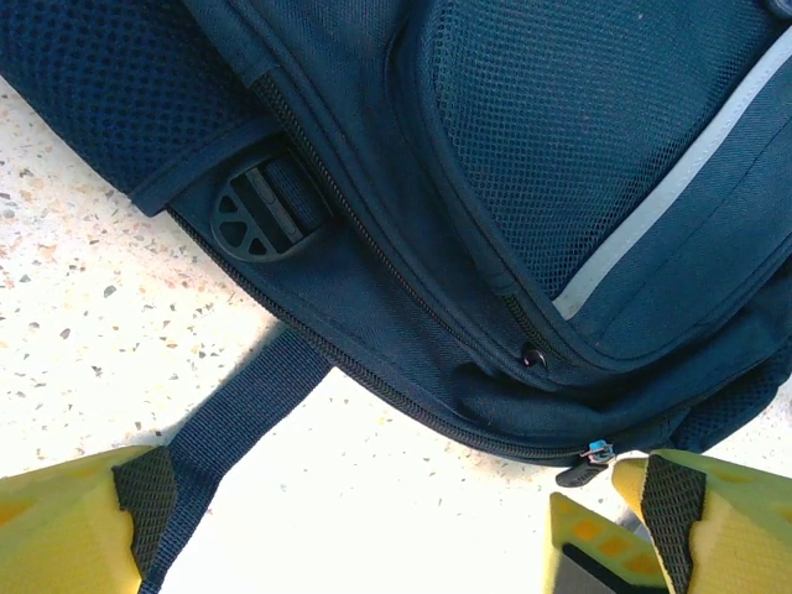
(1) Is the black buckle at (254, 217) within 7 in of the gripper's fingertips in a straight line? (yes/no)
Solution: Yes
(2) Which direction on screen, down or up, brings the black buckle at (254, 217) to the dark strap at (235, 433)?
Solution: down
(3) In the photo, do the fingertips sit to the right or to the left of the dark strap at (235, 433)?
Solution: right
